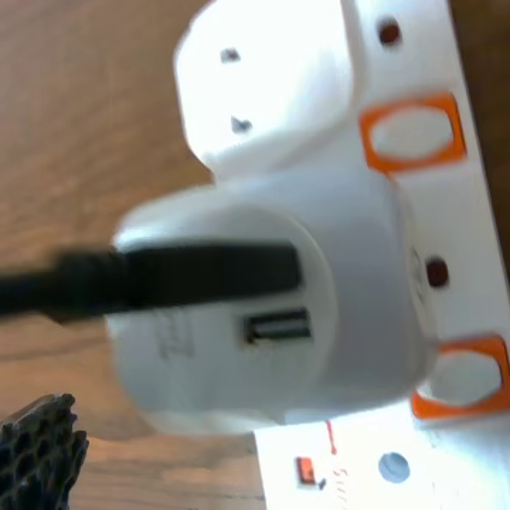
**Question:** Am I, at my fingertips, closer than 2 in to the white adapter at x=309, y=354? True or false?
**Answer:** True.

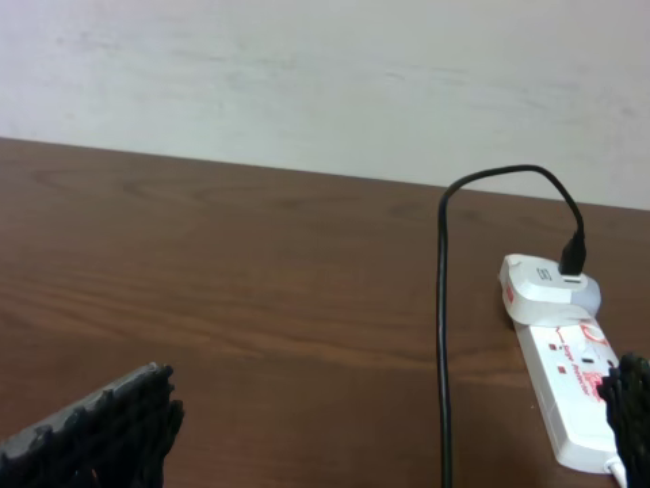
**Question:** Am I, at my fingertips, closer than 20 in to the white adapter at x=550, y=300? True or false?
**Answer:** True.

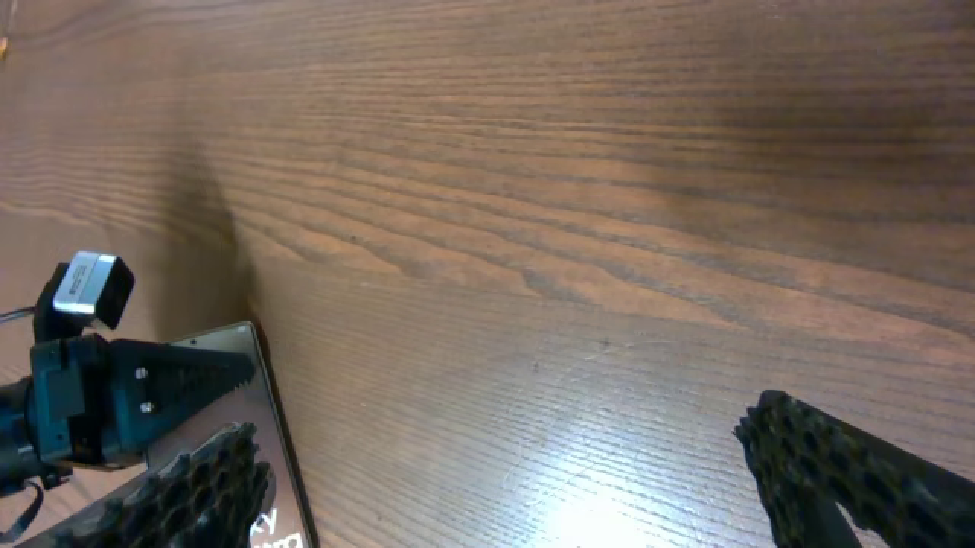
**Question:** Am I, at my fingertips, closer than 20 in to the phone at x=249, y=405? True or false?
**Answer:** True.

